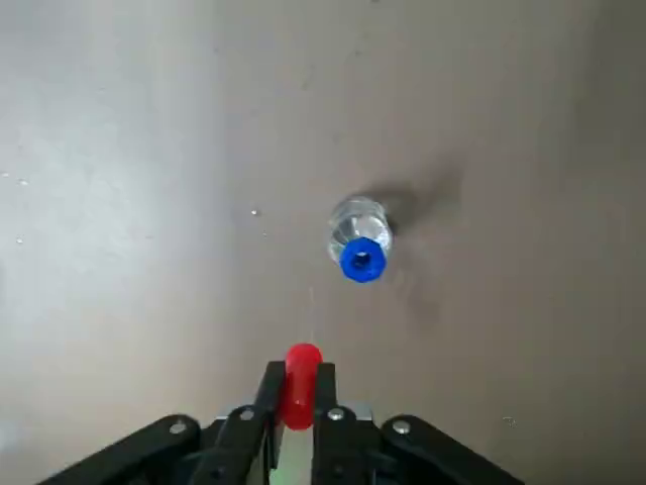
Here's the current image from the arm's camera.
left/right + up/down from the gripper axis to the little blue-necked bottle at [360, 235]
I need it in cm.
To line the gripper up with the little blue-necked bottle at [360, 235] in its own frame, it should move 3.8 cm right and 4.1 cm up.
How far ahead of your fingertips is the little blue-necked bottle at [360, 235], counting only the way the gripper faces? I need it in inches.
The forward offset of the little blue-necked bottle at [360, 235] from the gripper's fingertips along the gripper's pointing direction is 7.0 in.
